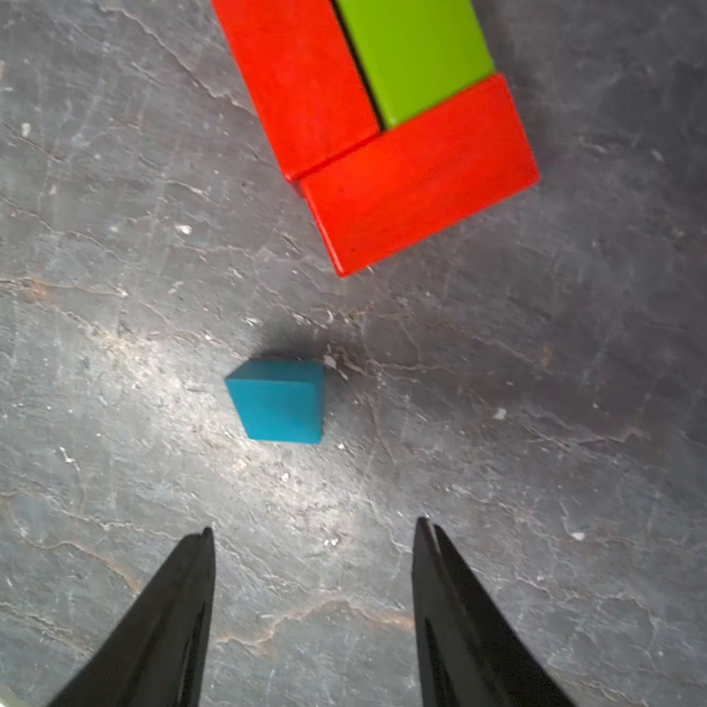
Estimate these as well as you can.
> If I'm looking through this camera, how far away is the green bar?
107 millimeters.
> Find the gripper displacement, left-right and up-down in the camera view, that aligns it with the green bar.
Jog 30 millimeters to the right and 105 millimeters up.
